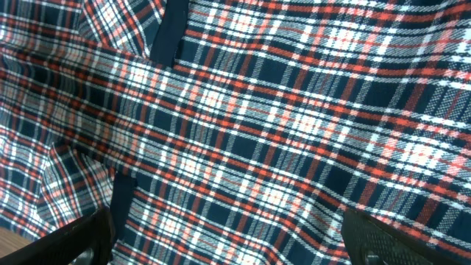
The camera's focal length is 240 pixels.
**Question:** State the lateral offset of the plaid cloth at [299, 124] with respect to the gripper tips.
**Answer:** 5.8 centimetres to the right to line up with the plaid cloth at [299, 124].

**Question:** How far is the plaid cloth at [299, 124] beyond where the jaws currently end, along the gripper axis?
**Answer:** 12.3 centimetres from the fingertips.

